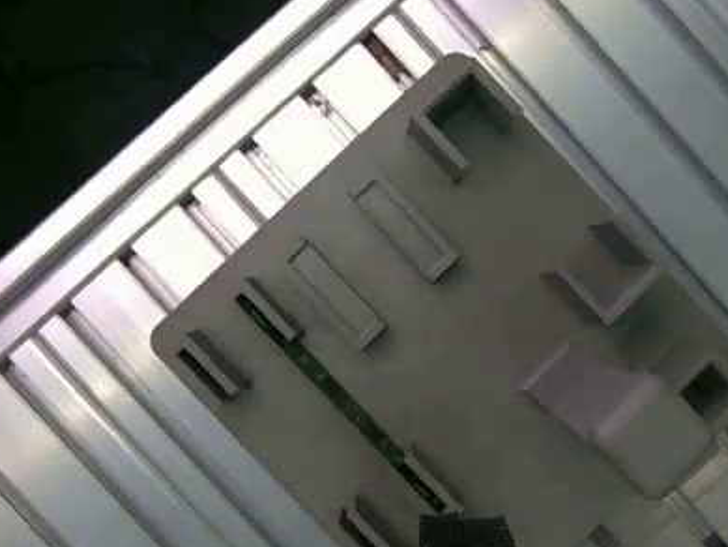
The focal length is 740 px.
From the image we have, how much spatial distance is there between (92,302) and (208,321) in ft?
0.198

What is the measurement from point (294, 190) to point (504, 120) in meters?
0.108

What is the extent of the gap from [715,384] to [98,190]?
12.06 inches

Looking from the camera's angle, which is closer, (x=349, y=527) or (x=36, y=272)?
(x=349, y=527)

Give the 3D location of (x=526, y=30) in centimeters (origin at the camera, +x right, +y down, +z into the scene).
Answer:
(8.1, -12.0, 36.1)

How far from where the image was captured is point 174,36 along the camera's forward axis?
119.3 centimetres

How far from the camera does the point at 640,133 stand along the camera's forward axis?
1.176 ft

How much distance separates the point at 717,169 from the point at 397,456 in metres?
0.212

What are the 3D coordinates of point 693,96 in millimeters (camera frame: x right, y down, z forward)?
(165, -89, 357)

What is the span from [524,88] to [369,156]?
0.085 meters

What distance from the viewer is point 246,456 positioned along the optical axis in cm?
36.9

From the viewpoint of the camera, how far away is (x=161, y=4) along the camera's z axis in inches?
46.96

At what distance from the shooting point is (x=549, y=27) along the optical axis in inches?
14.18

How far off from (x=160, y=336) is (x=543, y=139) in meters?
0.208

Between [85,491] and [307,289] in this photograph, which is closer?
[307,289]

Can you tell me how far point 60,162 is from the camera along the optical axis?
3.968ft

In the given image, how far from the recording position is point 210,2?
1189 mm

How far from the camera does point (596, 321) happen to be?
1.149 feet

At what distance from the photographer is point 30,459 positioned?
0.374 m

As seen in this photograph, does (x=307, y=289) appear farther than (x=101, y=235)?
No

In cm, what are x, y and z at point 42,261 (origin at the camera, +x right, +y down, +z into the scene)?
(-15.6, -0.6, 37.1)
